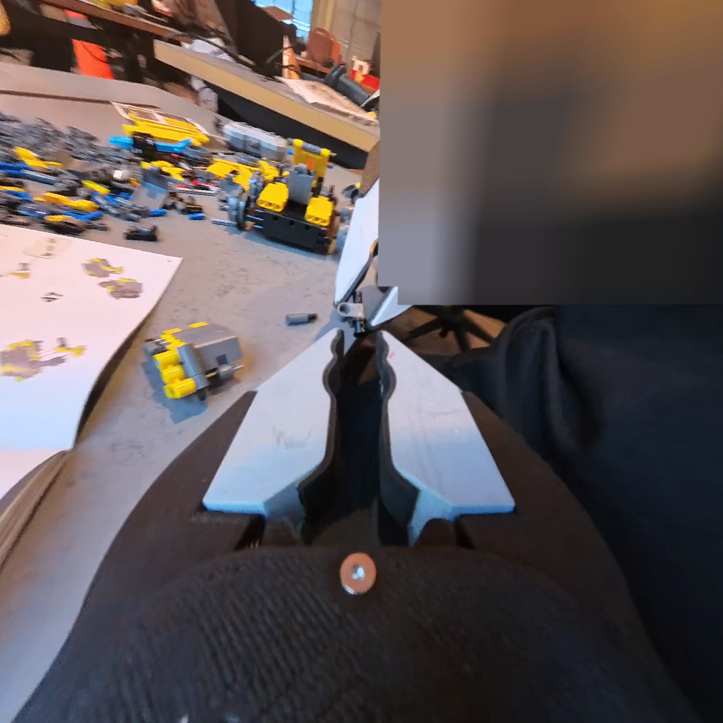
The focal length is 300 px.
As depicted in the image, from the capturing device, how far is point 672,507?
0.423ft

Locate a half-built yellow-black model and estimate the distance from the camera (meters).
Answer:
[297,211], 0.329 meters

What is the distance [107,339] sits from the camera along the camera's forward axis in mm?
165

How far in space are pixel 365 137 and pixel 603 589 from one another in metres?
0.774

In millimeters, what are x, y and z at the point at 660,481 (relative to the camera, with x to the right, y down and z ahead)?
(135, 54, 137)

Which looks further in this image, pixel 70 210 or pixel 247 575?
pixel 70 210

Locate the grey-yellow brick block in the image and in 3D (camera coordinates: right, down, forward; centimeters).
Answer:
(196,360), at (-8.3, -0.1, 15.3)

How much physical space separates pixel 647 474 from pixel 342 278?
174mm

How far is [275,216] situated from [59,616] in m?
0.308

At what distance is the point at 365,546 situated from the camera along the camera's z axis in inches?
5.45

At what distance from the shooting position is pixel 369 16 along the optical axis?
4542 millimetres

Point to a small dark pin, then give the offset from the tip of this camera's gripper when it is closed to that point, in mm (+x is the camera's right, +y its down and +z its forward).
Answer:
(300, 319), offset (-47, -18, 84)

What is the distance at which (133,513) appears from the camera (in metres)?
0.062

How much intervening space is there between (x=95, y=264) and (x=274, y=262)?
13.5 cm

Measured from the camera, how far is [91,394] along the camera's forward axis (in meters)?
0.152

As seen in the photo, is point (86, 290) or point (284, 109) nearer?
point (86, 290)

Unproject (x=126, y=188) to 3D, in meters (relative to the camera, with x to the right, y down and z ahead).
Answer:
(-0.229, -0.168, 0.295)

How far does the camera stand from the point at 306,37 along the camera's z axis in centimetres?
410.6

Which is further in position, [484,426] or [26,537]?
[26,537]

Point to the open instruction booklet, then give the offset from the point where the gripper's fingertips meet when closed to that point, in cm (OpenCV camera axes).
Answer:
[58, 313], offset (-17.2, -1.3, 2.0)

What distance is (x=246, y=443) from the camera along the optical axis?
7.7cm
